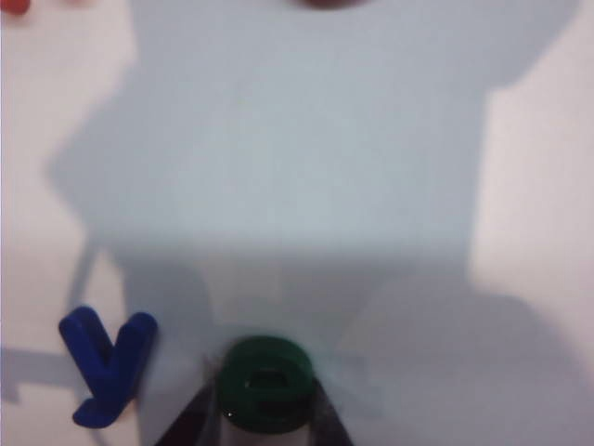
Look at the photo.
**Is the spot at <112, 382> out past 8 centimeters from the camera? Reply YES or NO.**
YES.

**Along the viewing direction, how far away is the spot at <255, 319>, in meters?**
0.099 meters.

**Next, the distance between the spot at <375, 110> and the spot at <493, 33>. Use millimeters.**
24 millimeters.

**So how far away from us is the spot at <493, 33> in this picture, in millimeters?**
76 millimeters.

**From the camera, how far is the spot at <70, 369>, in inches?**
4.4 inches.

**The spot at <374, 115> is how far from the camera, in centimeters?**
8.3 centimeters.

